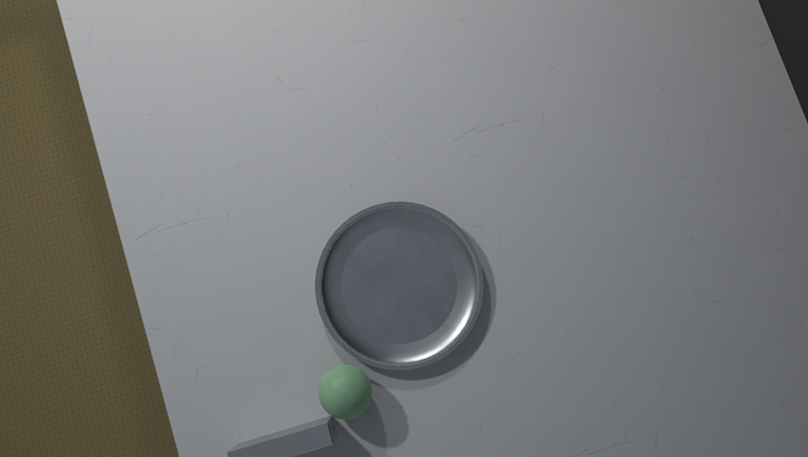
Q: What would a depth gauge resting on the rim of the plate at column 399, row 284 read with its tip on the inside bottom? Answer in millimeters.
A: 13
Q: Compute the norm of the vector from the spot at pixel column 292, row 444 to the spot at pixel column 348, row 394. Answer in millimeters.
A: 78
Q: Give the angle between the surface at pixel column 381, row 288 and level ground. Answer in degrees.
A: 0
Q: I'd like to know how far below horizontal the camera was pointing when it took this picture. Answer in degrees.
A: 83
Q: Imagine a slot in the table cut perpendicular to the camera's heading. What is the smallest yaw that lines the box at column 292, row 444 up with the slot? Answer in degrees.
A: 16
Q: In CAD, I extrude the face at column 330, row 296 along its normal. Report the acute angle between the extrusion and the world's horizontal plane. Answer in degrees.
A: 70
